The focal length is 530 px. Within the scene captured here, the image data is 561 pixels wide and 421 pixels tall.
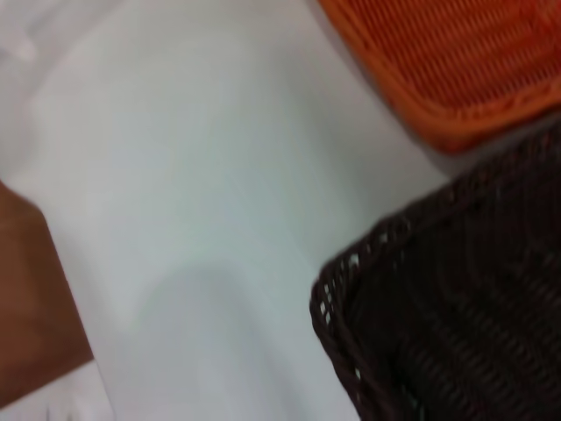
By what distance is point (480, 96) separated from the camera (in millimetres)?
408

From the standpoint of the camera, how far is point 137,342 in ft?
1.188

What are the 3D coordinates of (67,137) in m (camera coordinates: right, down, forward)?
(-0.181, -0.061, 0.441)

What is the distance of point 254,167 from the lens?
16.14 inches

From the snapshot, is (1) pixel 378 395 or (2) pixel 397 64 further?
(2) pixel 397 64

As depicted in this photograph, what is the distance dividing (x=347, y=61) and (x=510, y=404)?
282 millimetres

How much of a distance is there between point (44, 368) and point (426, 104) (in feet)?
0.991

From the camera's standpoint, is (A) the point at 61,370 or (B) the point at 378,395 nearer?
(B) the point at 378,395

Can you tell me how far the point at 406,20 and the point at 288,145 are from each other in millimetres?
149

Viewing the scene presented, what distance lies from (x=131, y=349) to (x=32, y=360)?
6.8cm

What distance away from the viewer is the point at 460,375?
1.057 feet

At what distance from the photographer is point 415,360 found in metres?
0.329

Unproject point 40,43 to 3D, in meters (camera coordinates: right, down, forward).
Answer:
(-0.224, -0.154, 0.489)

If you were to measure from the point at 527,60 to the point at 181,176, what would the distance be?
284 millimetres

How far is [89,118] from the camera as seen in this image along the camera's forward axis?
0.447 meters

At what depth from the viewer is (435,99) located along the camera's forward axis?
1.348 ft

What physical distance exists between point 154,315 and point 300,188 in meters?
0.138

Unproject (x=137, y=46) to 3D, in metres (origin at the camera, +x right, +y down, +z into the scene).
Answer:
(-0.132, -0.147, 0.475)

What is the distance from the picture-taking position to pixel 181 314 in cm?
36.7

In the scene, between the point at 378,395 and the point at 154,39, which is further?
the point at 154,39

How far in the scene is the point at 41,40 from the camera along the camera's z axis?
19.32 inches
